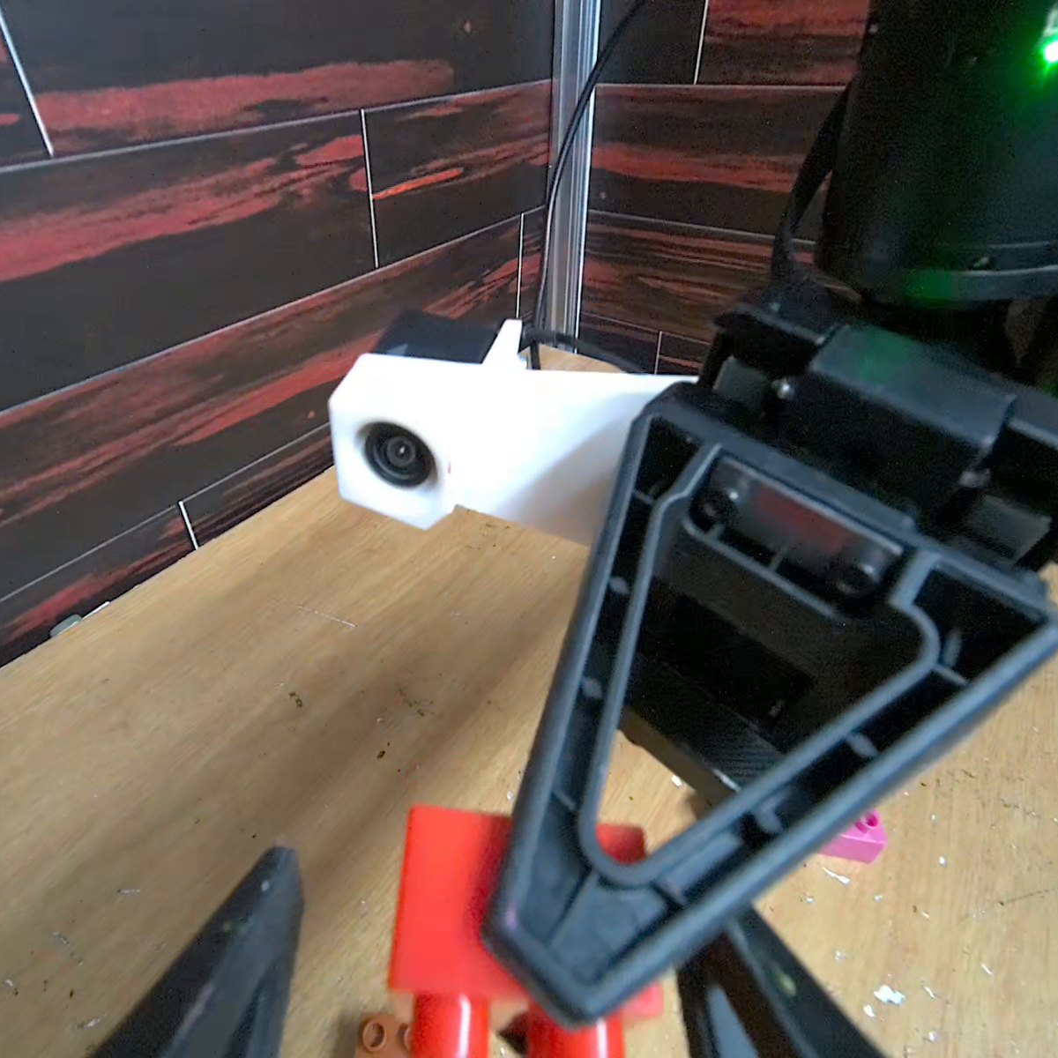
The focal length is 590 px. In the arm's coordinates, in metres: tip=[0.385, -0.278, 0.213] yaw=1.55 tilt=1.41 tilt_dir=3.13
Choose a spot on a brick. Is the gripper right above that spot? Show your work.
Brick: pixel (442, 907)
Going straight down, the gripper lands at: (471, 871)
Offset right in the image ~ -0.004 m
Offset up in the image ~ -0.008 m
Image right, in the arm's axes = (cos(yaw), sin(yaw)) = (cos(1.55), sin(1.55)) = (0.021, 1.000)
Image up, in the arm's axes = (-sin(yaw), cos(yaw)) = (-1.000, 0.021)
Move = offset right * image right + offset up * image up = -0.004 * (0.021, 1.000) + (-0.008) * (-1.000, 0.021) = (0.008, -0.004) m
Goal = tip + move = (0.385, -0.278) + (0.008, -0.004) = (0.393, -0.282) m
Length of the move = sqrt(0.008**2 + (-0.004)**2) = 0.009 m
Lined up (within 0.02 m)? 0.009 < 0.02, so yes
